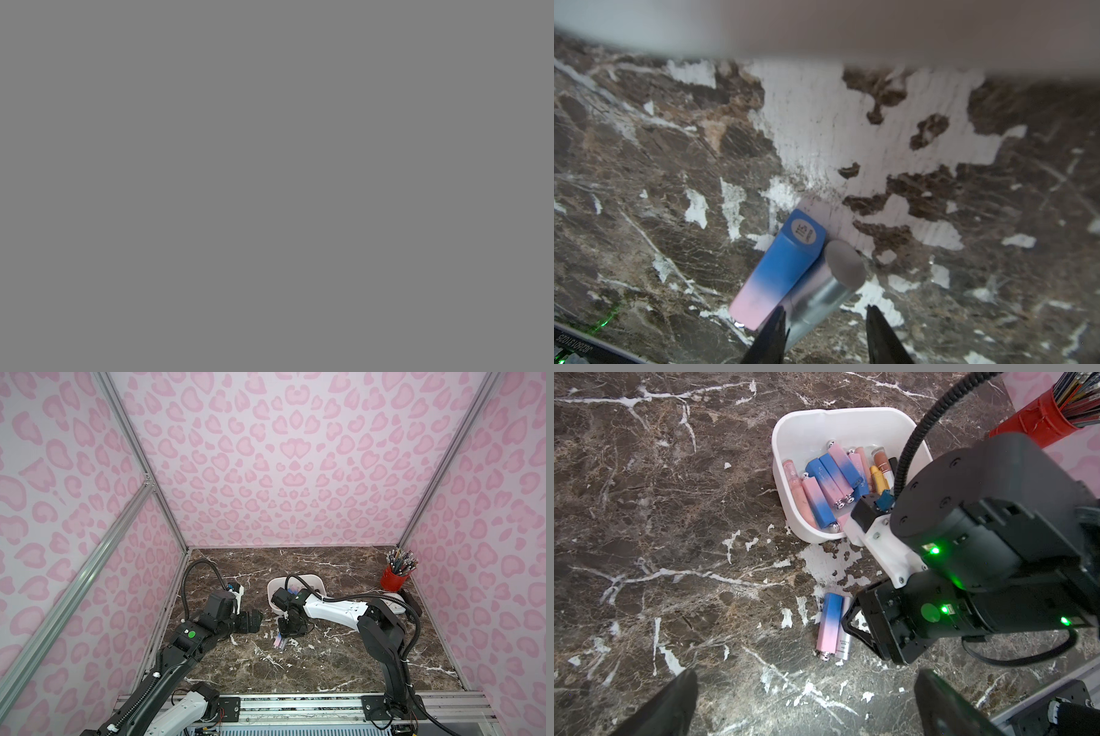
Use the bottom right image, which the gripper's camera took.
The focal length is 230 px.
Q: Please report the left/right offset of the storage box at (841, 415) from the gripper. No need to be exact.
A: It's 5 centimetres to the right.
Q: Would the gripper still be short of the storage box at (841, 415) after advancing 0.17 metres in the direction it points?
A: yep
